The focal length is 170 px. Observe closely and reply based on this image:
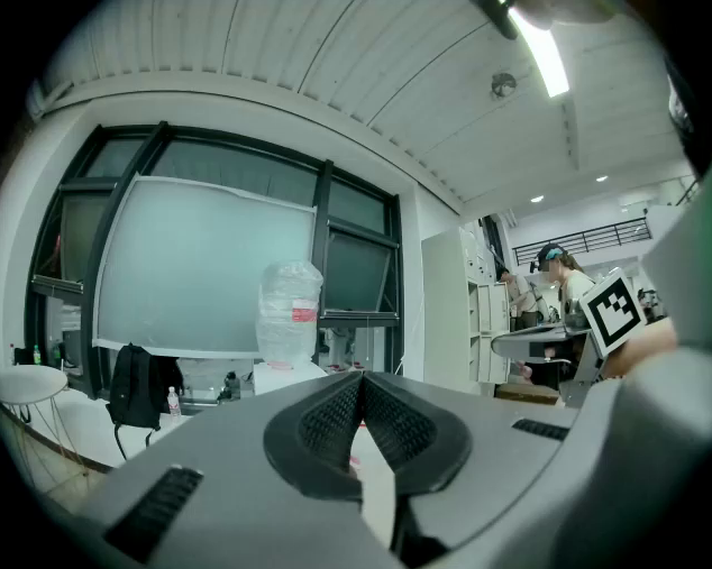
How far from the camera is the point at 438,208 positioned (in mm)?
2021

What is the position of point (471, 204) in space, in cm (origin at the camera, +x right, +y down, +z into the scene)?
(186.4, -130.7, 230.0)

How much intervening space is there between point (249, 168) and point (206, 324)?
4.354 ft

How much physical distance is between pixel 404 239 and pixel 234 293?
1.683 m

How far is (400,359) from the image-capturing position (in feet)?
5.314

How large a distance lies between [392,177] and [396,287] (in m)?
1.243

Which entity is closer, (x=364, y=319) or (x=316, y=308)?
(x=316, y=308)

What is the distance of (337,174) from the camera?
1607 mm

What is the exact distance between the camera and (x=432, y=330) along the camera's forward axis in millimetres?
1390

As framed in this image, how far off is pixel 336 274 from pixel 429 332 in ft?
3.247

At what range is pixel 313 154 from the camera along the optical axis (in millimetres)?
1416

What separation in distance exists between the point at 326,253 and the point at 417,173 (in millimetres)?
1516

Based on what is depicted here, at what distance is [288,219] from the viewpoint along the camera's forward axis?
4.279 feet

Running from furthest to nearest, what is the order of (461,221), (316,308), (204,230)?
(461,221) > (204,230) > (316,308)

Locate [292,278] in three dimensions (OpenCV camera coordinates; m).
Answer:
(-0.257, -0.023, 0.666)

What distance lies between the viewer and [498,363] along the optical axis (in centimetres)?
113.2

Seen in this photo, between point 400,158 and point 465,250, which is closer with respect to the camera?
point 465,250

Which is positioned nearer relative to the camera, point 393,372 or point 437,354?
point 437,354

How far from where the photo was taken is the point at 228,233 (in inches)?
41.26

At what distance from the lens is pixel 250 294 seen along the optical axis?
3.624ft

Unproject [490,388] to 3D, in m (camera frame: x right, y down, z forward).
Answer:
(1.440, 1.127, 1.362)

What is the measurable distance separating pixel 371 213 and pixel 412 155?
87.3 centimetres

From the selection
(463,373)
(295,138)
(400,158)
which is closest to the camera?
(463,373)
